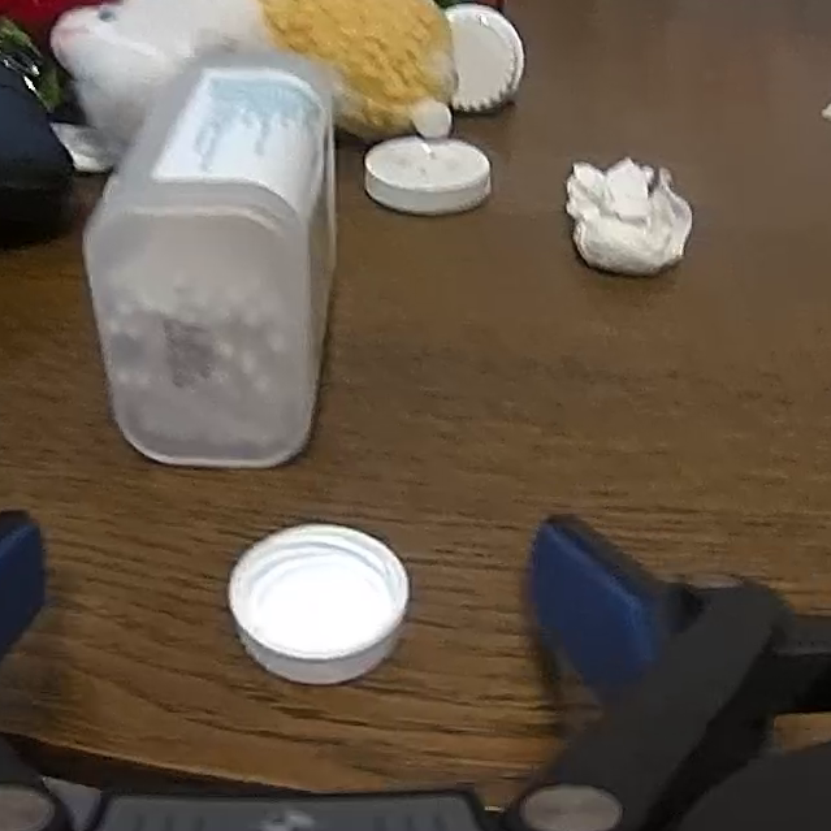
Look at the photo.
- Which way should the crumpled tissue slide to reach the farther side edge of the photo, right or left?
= left
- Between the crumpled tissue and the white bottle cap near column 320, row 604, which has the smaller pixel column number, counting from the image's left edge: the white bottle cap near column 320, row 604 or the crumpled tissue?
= the white bottle cap
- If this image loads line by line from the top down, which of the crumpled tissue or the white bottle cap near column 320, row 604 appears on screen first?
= the crumpled tissue
